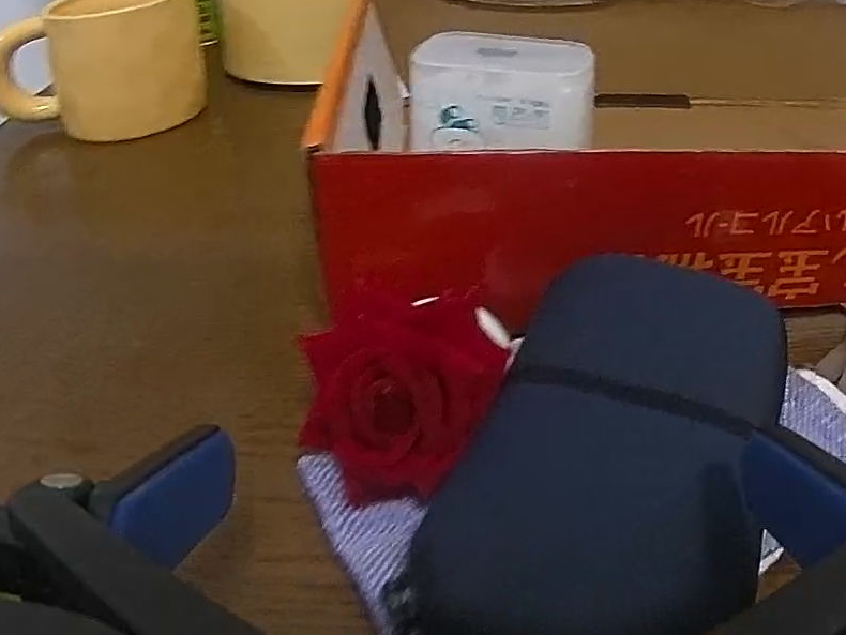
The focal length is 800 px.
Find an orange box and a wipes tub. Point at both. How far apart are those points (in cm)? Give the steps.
Orange box: pixel (710, 205), depth ~ 24.6 cm
Wipes tub: pixel (501, 92), depth ~ 26.8 cm
Offset in the image plane ~ 7.6 cm
Depth offset = 26.8 - 24.6 = 2.2 cm
Distance = sqrt(offset in the image plane**2 + depth offset**2) = sqrt(7.6**2 + 2.2**2) = 7.9 cm
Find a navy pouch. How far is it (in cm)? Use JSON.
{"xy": [603, 462], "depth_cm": 16.6}
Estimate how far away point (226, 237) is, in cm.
33.1
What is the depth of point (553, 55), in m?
0.28
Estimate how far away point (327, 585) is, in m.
0.18
